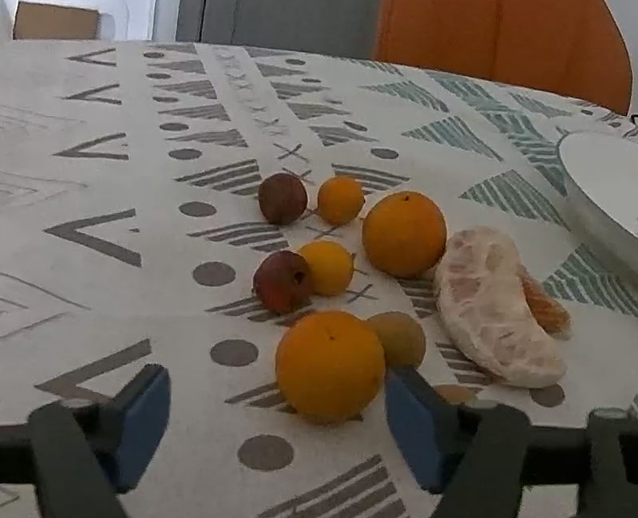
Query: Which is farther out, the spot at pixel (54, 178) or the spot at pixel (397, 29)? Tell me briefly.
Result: the spot at pixel (397, 29)
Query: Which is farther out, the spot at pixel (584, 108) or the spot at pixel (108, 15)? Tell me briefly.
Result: the spot at pixel (108, 15)
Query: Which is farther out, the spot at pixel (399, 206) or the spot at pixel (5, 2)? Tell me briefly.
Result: the spot at pixel (5, 2)
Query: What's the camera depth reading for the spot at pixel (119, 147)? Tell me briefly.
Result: Around 32.1 cm.
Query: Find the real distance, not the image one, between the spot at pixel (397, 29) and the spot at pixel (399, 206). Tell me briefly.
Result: ~52.0 cm
